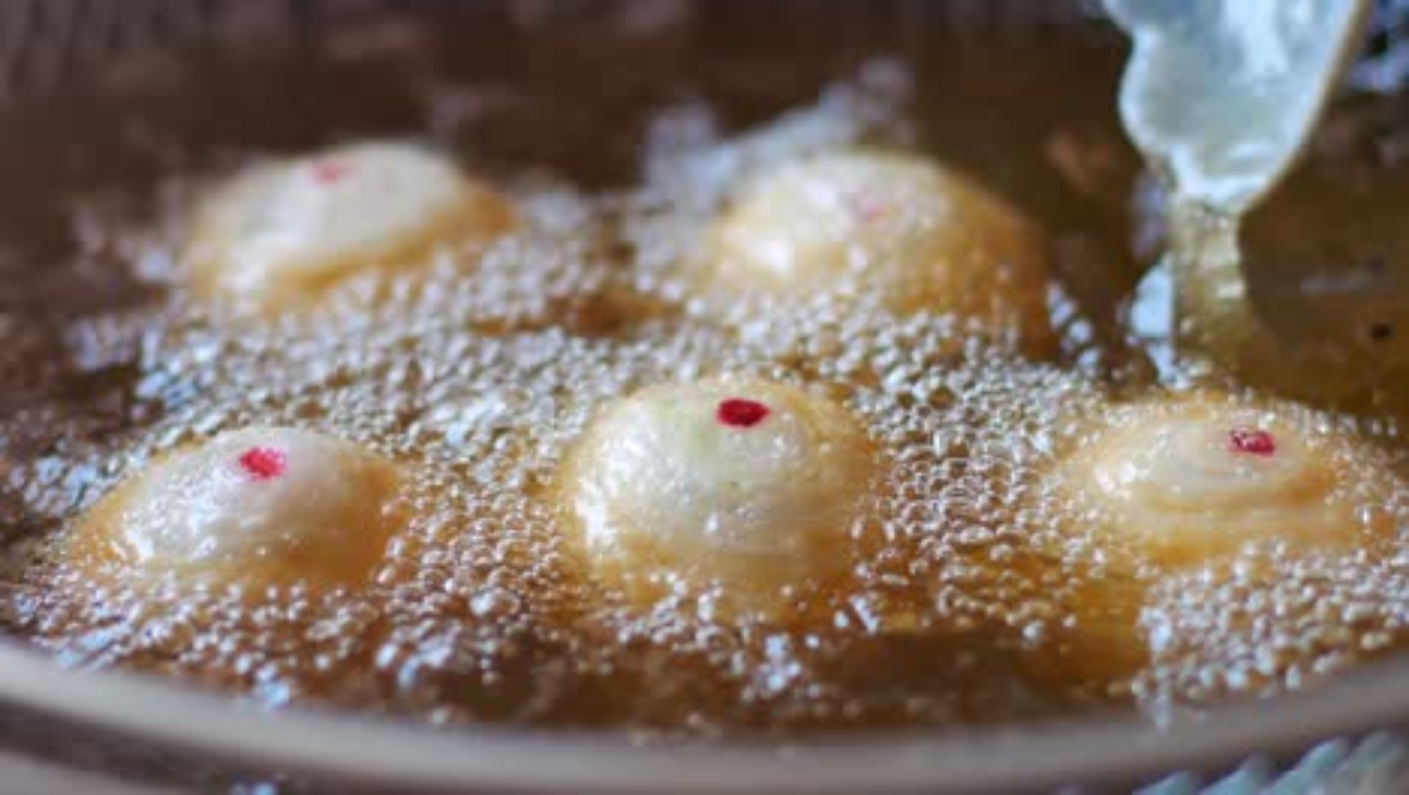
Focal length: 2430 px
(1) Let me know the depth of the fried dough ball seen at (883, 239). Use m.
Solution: 0.502 m
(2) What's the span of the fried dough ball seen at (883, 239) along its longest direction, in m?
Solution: 0.068 m
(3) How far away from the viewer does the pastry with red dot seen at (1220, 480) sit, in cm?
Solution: 42.9 cm
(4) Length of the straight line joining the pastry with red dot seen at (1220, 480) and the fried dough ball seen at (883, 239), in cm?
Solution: 10.2 cm
